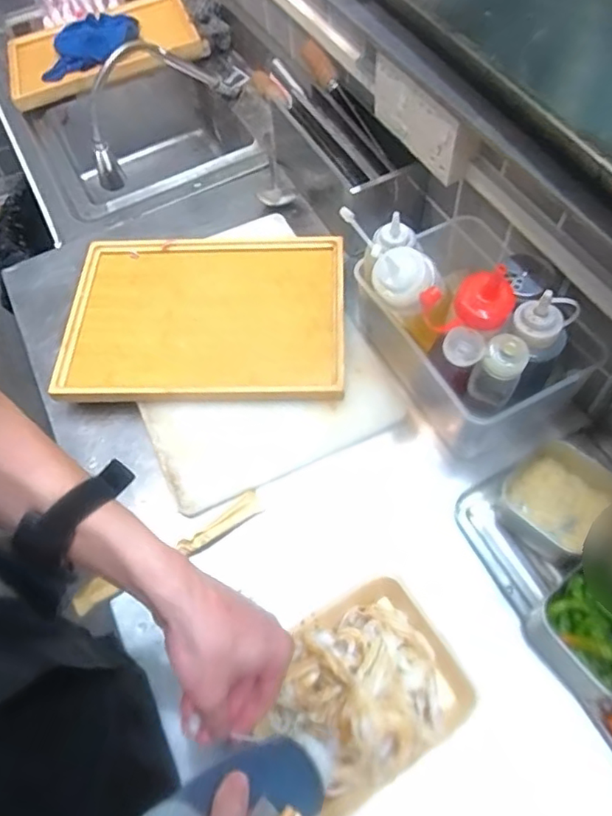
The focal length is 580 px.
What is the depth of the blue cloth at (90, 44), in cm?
118.5
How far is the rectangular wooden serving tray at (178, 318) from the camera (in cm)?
81.4
